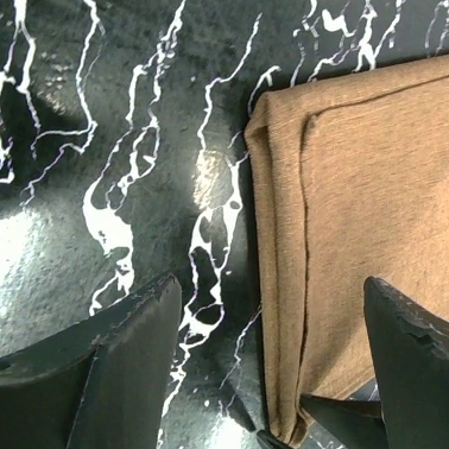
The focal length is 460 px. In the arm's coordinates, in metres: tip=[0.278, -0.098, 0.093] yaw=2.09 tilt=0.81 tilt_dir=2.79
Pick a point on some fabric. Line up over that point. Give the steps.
Fabric: at (372, 162)
Going straight down, the gripper lands at: (159, 211)
Offset right in the picture ~ 0.131 m
Offset up in the picture ~ 0.007 m
Picture right, in the arm's axes = (cos(yaw), sin(yaw)) = (cos(2.09), sin(2.09)) = (-0.496, 0.868)
Picture up, in the arm's axes = (-sin(yaw), cos(yaw)) = (-0.868, -0.496)
Move = offset right * picture right + offset up * picture up = 0.131 * (-0.496, 0.868) + 0.007 * (-0.868, -0.496) = (-0.071, 0.110) m
Target = tip + move = (0.278, -0.098) + (-0.071, 0.110) = (0.207, 0.012) m
Length of the move = sqrt((-0.071)**2 + 0.110**2) = 0.131 m
Lined up already (within 0.02 m)? 0.131 >= 0.02, so no
